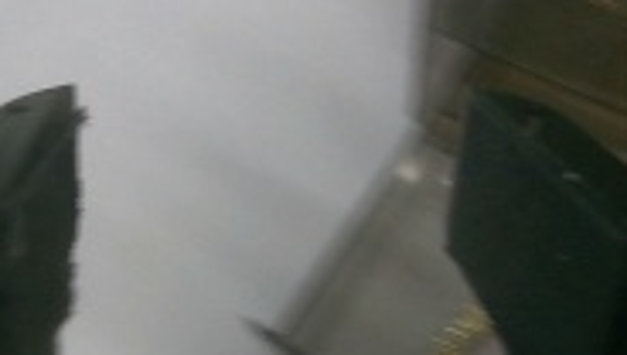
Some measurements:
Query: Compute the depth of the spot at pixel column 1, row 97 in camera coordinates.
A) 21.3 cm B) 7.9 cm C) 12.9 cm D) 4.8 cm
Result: A
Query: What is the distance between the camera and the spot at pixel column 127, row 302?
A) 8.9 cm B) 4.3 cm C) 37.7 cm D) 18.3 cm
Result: D
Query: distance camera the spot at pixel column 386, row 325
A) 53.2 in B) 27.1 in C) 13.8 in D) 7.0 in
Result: D
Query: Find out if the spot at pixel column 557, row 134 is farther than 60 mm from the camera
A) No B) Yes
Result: B
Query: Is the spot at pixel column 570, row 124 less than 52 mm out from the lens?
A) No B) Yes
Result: A
